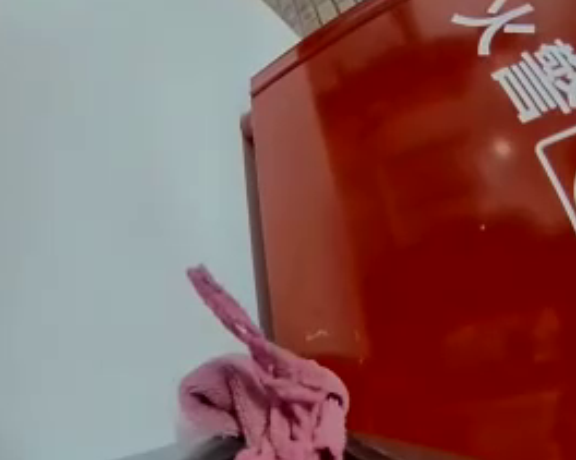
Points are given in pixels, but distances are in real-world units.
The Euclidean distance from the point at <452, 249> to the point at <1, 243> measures 16.4 centimeters.
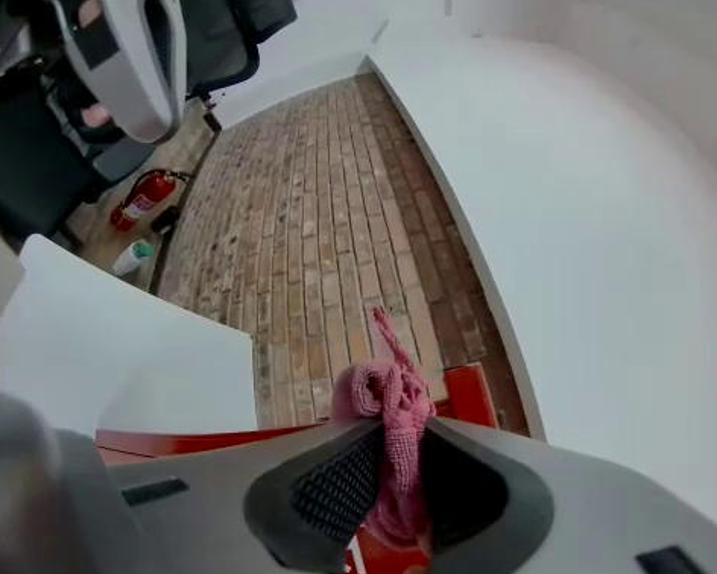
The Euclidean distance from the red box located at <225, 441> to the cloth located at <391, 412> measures 15.0 centimeters.
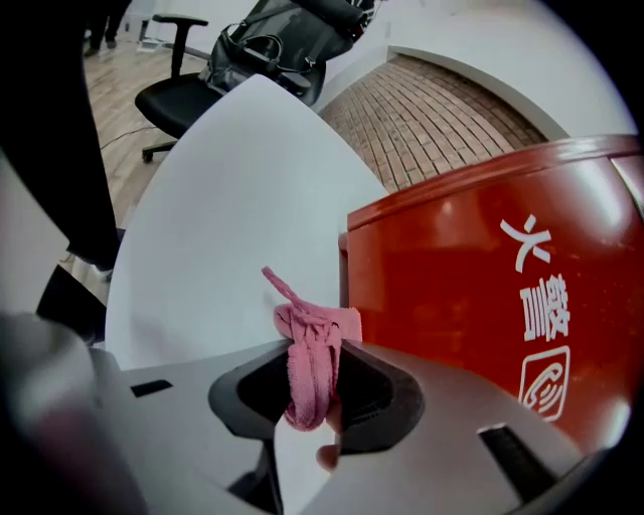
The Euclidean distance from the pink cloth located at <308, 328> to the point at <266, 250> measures 6.7 centimeters.
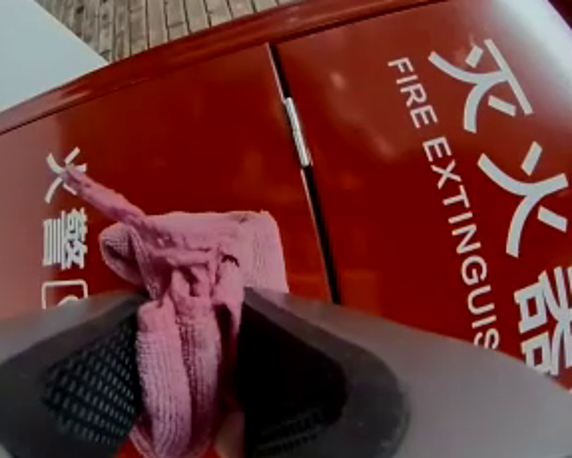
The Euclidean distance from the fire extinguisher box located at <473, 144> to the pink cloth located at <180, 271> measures 13.7 centimeters.
